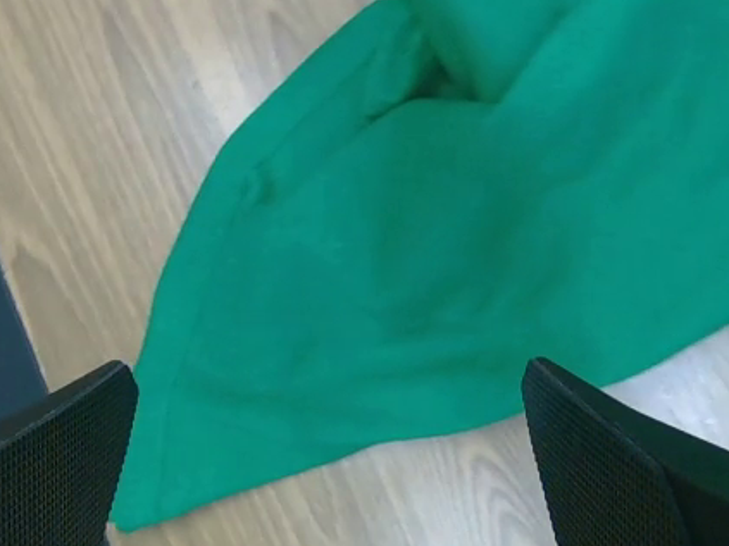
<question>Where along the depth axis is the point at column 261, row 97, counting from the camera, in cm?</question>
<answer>31.1 cm.</answer>
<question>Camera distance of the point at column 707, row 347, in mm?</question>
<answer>270 mm.</answer>
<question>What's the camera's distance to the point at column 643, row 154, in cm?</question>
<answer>22.7 cm.</answer>
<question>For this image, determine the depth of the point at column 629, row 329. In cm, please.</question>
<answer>24.2 cm.</answer>
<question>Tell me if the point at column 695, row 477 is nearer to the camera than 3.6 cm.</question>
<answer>Nope.</answer>
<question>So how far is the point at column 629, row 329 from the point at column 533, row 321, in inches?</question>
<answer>1.4 in.</answer>
